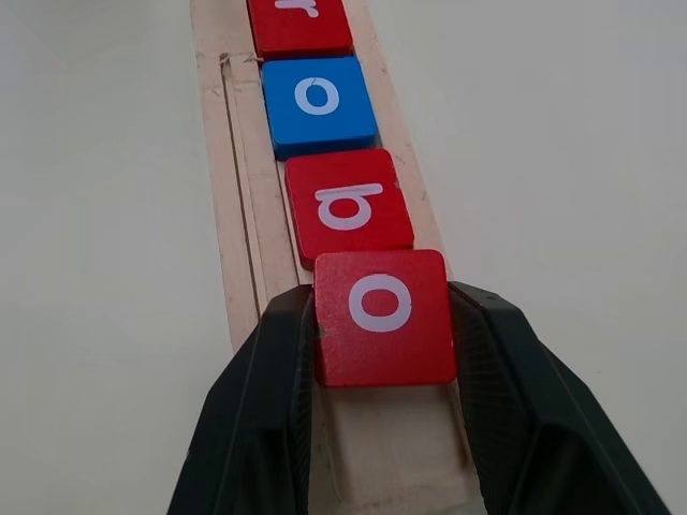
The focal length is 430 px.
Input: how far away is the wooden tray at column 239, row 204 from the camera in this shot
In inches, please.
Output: 4.7 in.
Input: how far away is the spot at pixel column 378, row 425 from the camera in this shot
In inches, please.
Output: 3.7 in.
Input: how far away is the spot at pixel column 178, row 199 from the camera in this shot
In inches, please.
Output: 4.9 in.
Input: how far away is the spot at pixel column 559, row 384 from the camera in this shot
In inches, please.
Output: 2.5 in.
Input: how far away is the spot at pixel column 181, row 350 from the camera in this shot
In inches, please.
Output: 4.4 in.
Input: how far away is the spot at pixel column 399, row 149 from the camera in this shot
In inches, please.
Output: 5.2 in.
